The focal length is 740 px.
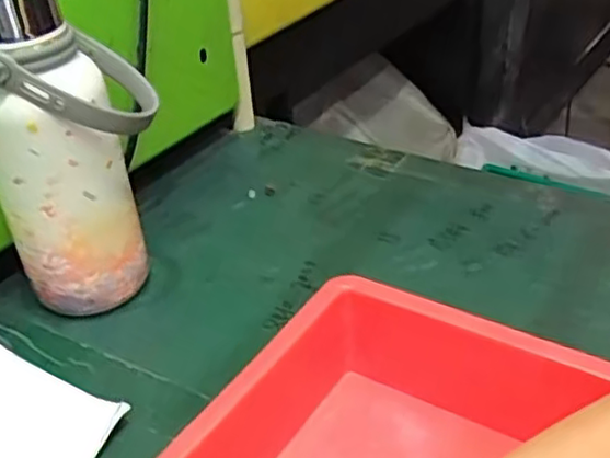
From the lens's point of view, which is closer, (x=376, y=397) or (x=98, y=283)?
(x=376, y=397)

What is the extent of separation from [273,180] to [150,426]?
341 mm

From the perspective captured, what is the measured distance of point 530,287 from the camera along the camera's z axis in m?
0.64

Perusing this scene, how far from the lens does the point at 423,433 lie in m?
0.51

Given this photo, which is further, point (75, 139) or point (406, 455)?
point (75, 139)

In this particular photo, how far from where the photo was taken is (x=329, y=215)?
75.7cm

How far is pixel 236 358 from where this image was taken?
592mm

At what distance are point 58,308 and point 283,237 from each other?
216 mm

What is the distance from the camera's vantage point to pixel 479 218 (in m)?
0.72

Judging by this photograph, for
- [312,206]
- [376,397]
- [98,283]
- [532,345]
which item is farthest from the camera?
[312,206]

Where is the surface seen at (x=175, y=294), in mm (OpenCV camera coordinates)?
(-117, 60, 676)

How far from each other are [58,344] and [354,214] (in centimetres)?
30.6

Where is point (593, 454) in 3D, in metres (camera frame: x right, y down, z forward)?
(0.133, 0.104, 0.332)

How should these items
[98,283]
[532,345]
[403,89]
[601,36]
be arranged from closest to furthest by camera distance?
[532,345] → [98,283] → [403,89] → [601,36]

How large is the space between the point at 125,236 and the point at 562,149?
1.12 m

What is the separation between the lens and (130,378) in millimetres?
585

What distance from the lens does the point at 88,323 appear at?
639mm

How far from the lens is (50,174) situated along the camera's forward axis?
0.57 metres

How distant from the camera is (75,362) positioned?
1.988ft

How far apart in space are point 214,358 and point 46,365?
137mm

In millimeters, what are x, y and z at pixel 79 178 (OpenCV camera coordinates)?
(-174, -39, 582)

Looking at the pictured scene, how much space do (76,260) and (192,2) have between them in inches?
12.01
